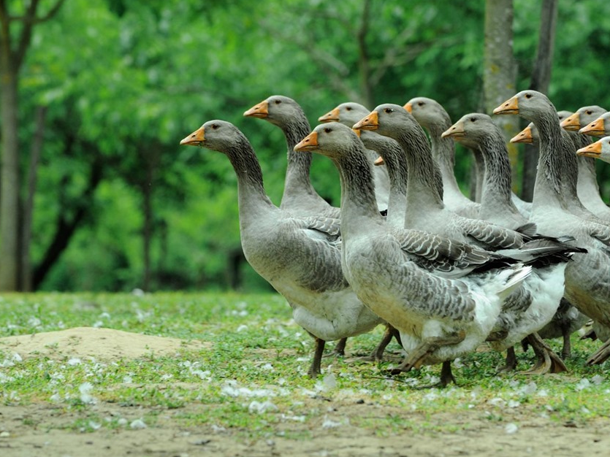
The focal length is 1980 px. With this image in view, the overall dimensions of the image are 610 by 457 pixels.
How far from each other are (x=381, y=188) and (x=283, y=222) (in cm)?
434

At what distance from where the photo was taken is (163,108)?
130 ft

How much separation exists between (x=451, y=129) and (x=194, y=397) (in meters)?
6.87

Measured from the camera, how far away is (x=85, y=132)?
158 feet

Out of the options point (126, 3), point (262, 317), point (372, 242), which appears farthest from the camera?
point (126, 3)

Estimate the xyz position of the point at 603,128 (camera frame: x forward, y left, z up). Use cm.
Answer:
(1898, -288, 97)

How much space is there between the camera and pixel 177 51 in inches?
1884

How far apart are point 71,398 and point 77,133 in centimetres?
3709

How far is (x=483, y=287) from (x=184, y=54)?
32.9 m

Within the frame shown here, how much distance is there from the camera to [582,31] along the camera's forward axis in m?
34.3

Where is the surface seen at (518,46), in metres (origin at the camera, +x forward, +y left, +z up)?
(35.13, -3.80, 3.25)

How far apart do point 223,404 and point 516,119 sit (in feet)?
42.5

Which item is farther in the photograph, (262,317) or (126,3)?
(126,3)

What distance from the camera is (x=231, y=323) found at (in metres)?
23.1

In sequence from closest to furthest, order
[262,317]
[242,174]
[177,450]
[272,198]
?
[177,450] < [242,174] < [262,317] < [272,198]

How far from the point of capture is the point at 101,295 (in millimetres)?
32359

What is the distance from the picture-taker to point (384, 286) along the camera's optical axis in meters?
14.6

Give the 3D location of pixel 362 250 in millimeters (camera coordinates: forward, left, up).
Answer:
(14755, -431, -161)

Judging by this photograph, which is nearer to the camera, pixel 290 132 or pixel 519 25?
pixel 290 132

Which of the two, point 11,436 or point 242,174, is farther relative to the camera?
point 242,174

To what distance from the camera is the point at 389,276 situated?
574 inches

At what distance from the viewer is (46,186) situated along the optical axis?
51.1 m

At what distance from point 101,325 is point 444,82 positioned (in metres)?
19.5
